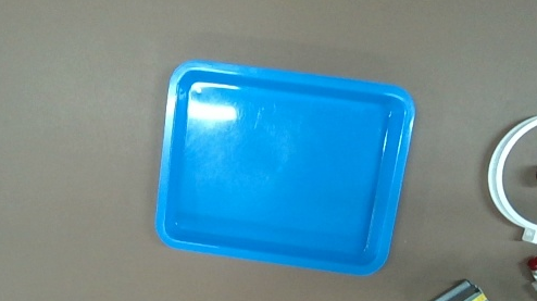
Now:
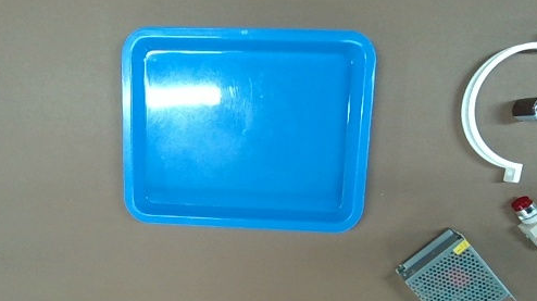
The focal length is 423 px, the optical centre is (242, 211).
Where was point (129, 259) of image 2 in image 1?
[151, 281]
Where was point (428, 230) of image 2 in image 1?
[446, 280]
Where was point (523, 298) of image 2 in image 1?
out of view
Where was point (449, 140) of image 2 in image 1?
[474, 197]
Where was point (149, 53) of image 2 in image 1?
[195, 85]
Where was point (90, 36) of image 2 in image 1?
[138, 61]
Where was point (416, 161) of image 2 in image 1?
[442, 213]
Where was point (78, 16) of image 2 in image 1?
[129, 42]
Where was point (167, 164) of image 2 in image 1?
[200, 193]
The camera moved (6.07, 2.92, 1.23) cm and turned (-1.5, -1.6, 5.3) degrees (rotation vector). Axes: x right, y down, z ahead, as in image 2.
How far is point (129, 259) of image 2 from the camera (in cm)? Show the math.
In image 1: (151, 281)
Lens distortion: small
Without the rotation = (151, 281) rotated by (1.5, 1.6, -5.3) degrees = (170, 277)
Disparity in x = 170 - 129 = 41 px
Pixels from centre = 170 - 242 = -72 px
Depth = (focal length * move right - pixels from centre * move ahead) / disparity = (423 * 6.07 - (-72) * 1.23) / 41 = (2567.61 - (-88.56)) / 41 = 2656.17 / 41 = 64.8 cm
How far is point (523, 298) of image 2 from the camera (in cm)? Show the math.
In image 1: out of view, so can't triangulate
Estimated depth ≈ 61.6 cm
